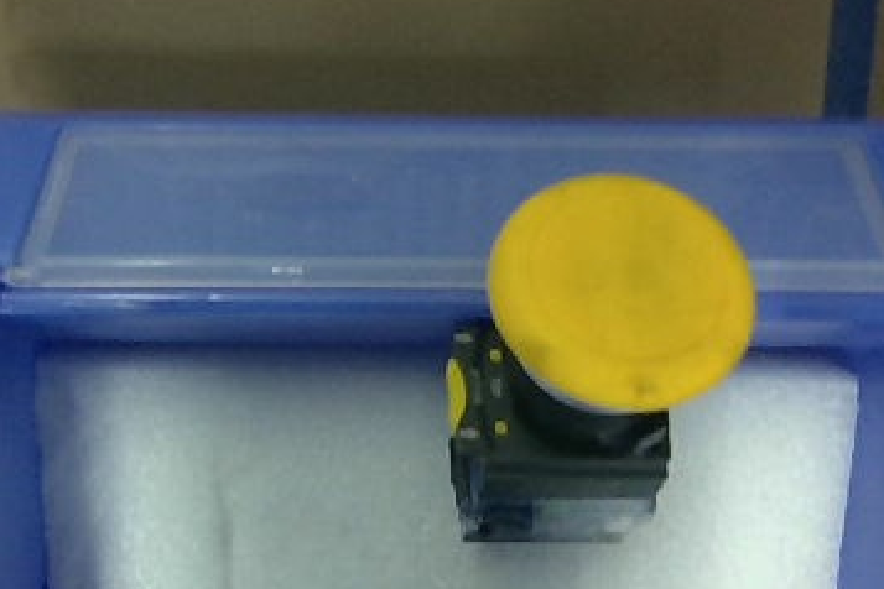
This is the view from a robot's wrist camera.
Q: Grasp planning: width of the yellow button at (617, 283), in millimeters? Answer in a sentence.
A: I'd say 37mm.
Q: i need the depth for the yellow button at (617, 283)
Answer in millimeters. Answer in a sentence.
A: I'd estimate 163mm.
